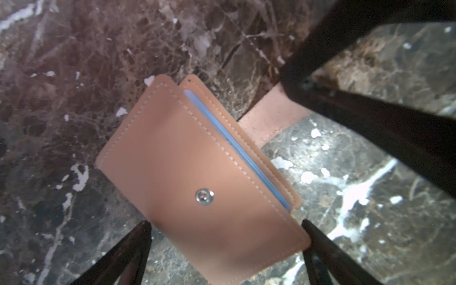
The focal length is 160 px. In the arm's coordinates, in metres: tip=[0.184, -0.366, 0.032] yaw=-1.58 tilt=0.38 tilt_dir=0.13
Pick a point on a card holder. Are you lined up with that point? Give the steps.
Card holder: pixel (167, 158)
Spot straight below the gripper: (224, 228)
Error right in the picture ~ -0.028 m
Error up in the picture ~ 0.042 m
Picture right, in the arm's axes = (cos(yaw), sin(yaw)) = (cos(-1.58), sin(-1.58)) = (-0.009, -1.000)
Picture up, in the arm's axes = (-sin(yaw), cos(yaw)) = (1.000, -0.009)
Move = error right * picture right + error up * picture up = -0.028 * (-0.009, -1.000) + 0.042 * (1.000, -0.009) = (0.042, 0.028) m
New position = tip + move = (0.184, -0.366) + (0.042, 0.028) = (0.226, -0.338) m
Length of the move = sqrt(0.042**2 + 0.028**2) = 0.050 m
Lined up (within 0.02 m)? 0.050 >= 0.02, so no
